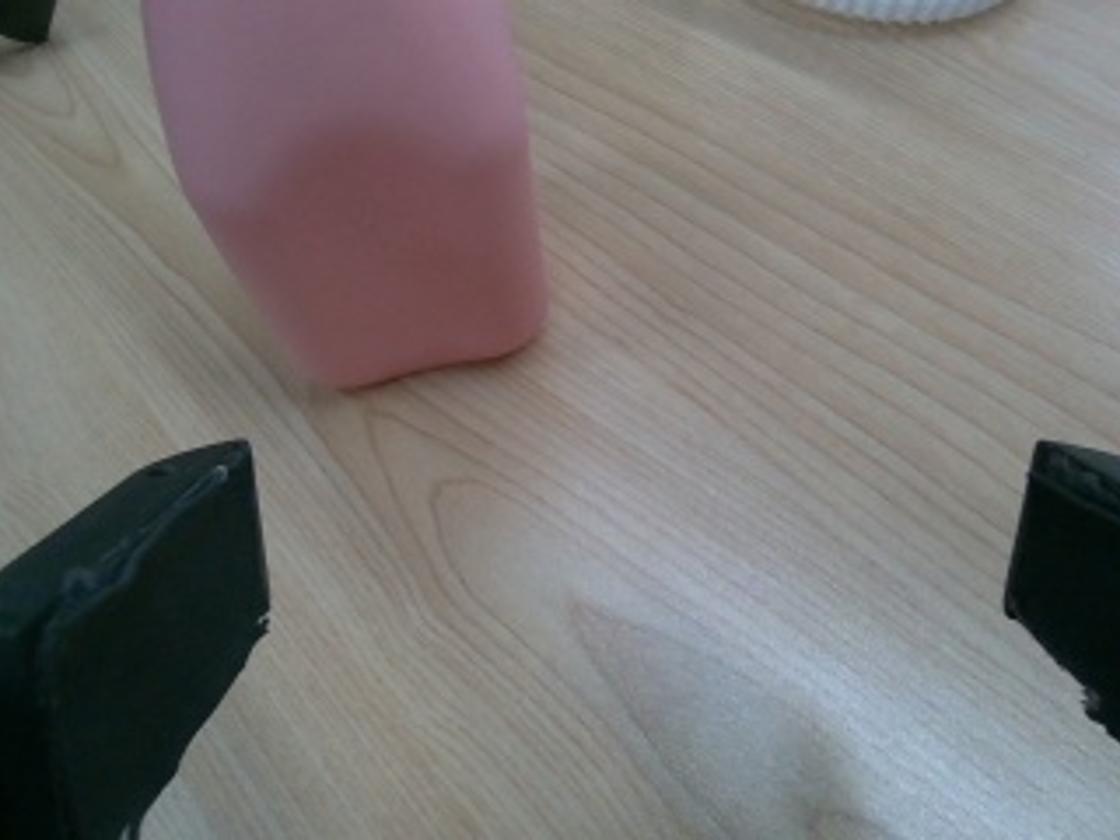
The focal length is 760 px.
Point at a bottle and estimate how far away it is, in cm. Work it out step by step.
Position in the image: (355, 180)
Edge pixels: (190, 200), (531, 162)
Size in the image = √((531 - 190)² + (200 - 162)²) = 343 px
True size ≈ 6.3 cm
Distance from the camera = focal length × true size / size in the image = 760 × 6.3 / 343 = 14.0 cm
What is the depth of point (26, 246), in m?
0.232
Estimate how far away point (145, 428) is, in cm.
19.1
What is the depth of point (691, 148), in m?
0.231
